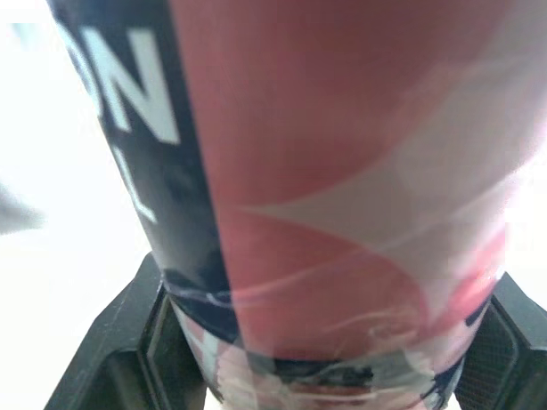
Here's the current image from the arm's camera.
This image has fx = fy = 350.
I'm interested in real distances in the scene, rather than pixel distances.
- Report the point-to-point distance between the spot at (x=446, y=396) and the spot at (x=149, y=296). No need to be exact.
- 6 cm.
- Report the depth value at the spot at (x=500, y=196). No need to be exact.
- 5 cm.
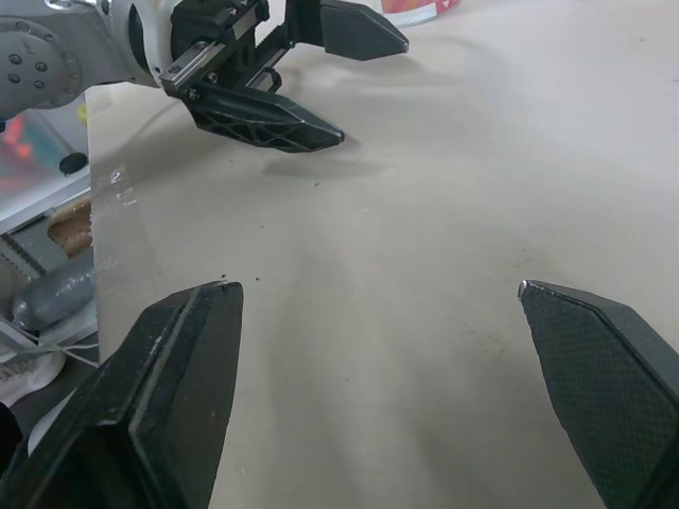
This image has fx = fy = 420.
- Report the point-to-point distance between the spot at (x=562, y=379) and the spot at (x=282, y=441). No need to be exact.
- 7 cm.
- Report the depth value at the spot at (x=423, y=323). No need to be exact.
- 12 cm.
